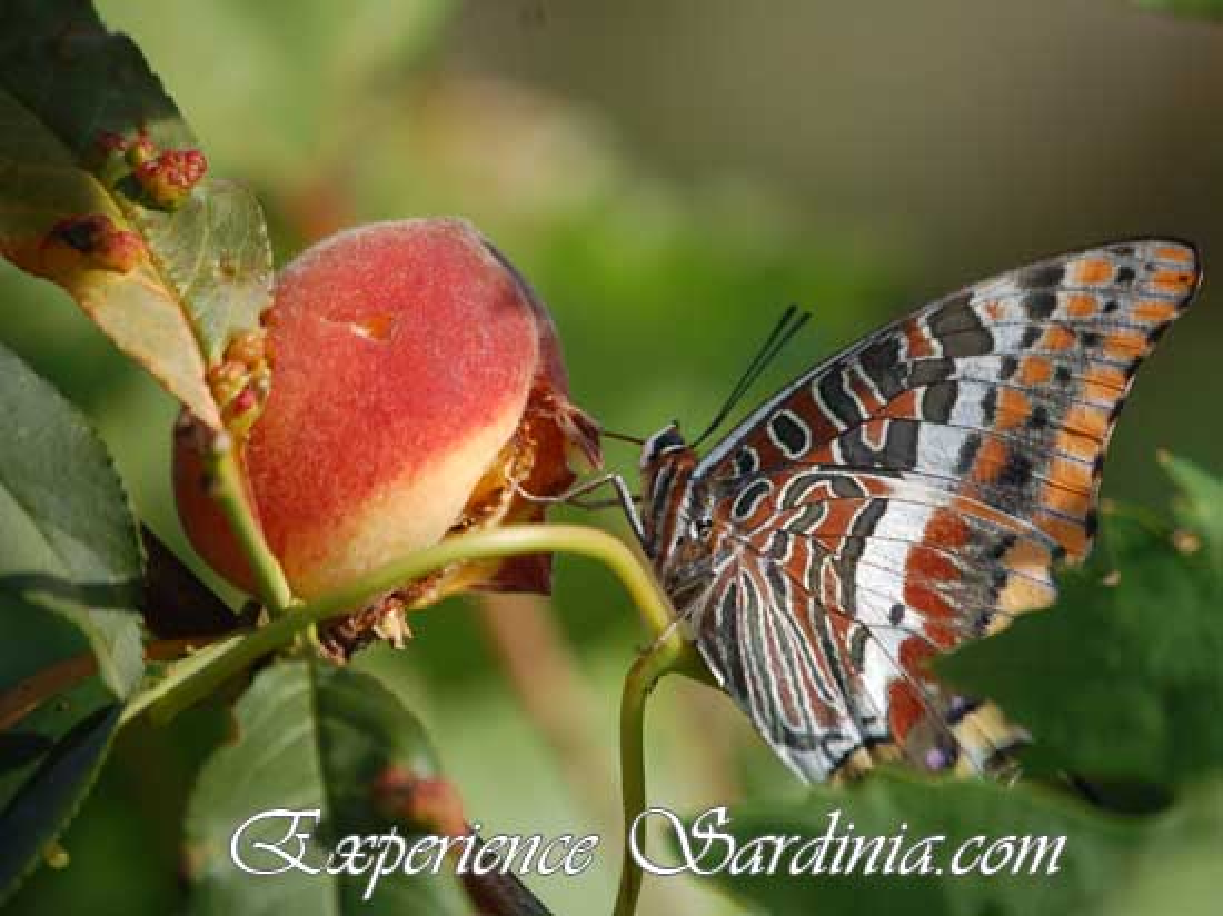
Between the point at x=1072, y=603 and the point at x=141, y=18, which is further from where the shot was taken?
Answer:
point at x=141, y=18
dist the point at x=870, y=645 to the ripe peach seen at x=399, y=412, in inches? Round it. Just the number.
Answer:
2
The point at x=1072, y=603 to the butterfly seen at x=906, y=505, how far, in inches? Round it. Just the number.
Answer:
2
